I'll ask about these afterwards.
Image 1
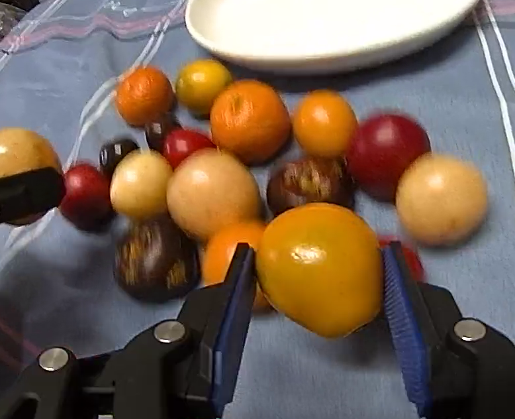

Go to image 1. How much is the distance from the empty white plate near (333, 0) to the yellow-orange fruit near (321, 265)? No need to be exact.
29 cm or so.
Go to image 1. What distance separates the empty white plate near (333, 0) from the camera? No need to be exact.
It's 32 cm away.
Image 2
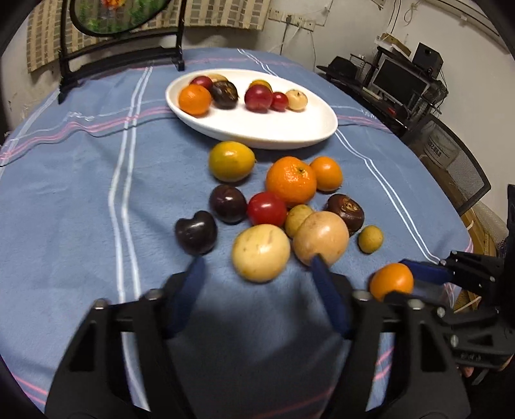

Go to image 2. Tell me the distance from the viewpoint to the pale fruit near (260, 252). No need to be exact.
11 cm or so.
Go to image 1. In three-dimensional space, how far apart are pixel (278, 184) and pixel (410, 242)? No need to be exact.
They're about 7 cm apart.
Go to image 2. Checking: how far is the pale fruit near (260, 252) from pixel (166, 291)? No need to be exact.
Best guess: 6 cm.
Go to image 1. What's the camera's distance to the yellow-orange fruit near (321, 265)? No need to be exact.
The depth is 11 cm.
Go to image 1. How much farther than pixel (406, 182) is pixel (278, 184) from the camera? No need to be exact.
About 3 cm further away.
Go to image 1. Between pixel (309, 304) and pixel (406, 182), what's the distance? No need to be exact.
About 8 cm, straight-line.
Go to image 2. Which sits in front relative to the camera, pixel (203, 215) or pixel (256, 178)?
Pixel (203, 215) is nearer.
